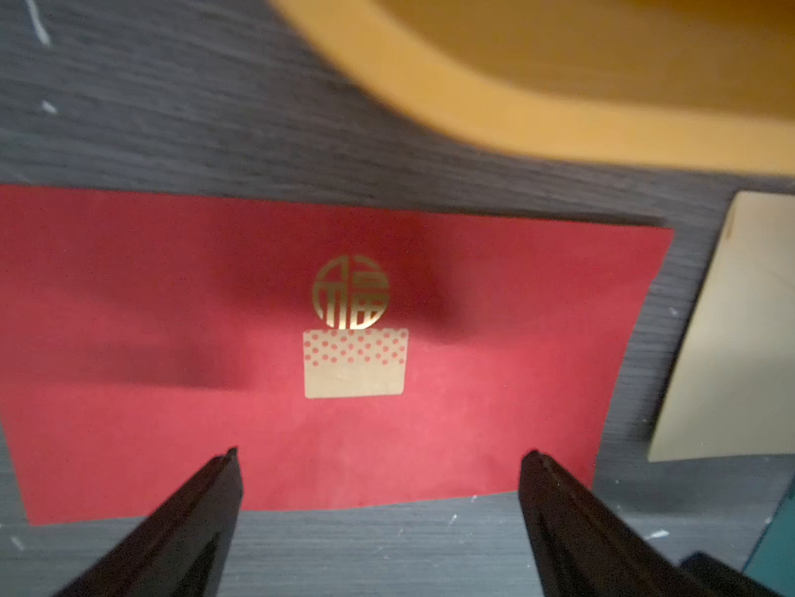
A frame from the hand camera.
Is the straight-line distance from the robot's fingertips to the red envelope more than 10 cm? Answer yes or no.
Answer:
No
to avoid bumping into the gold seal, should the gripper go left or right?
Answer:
Right
